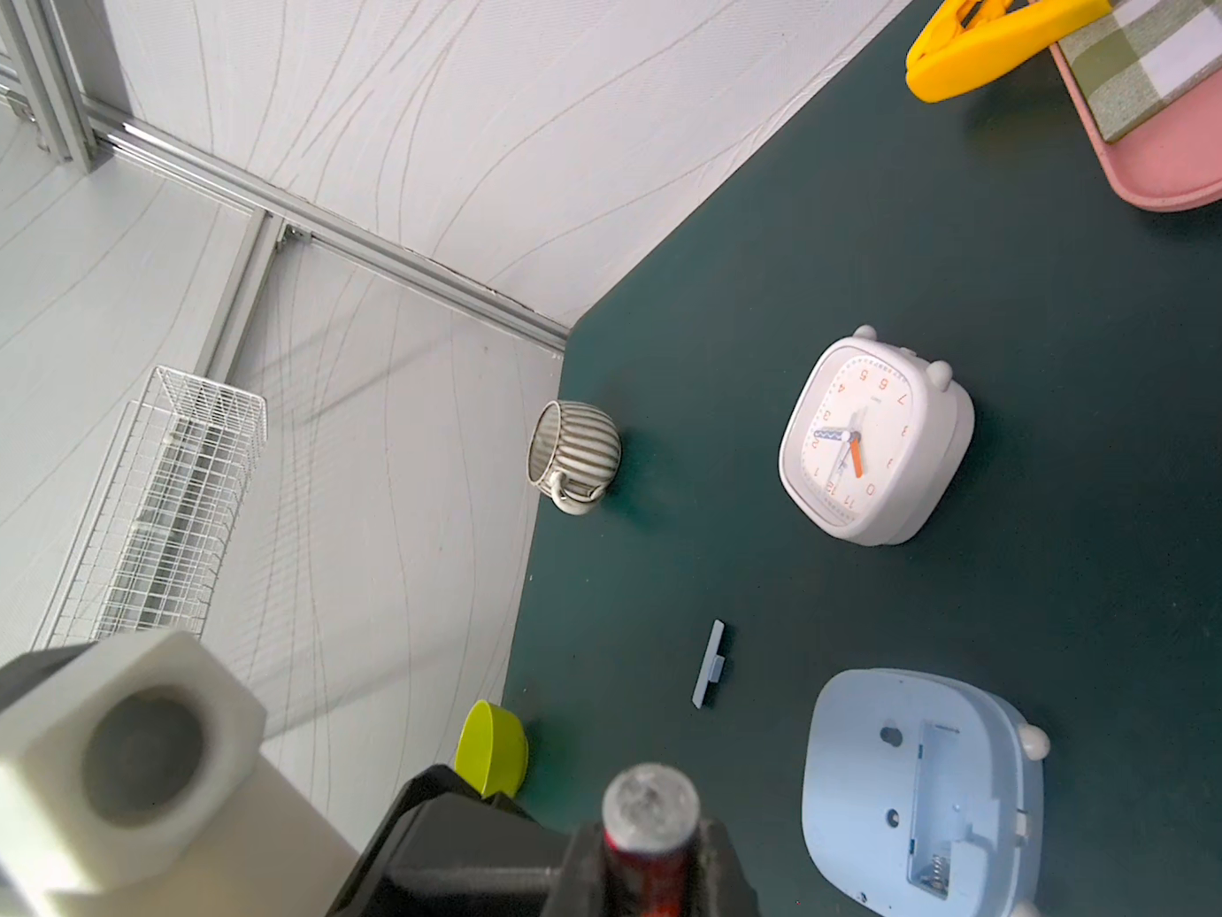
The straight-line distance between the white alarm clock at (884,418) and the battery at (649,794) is 256 mm.
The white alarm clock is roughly 92 mm across.
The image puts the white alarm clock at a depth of 294 mm.
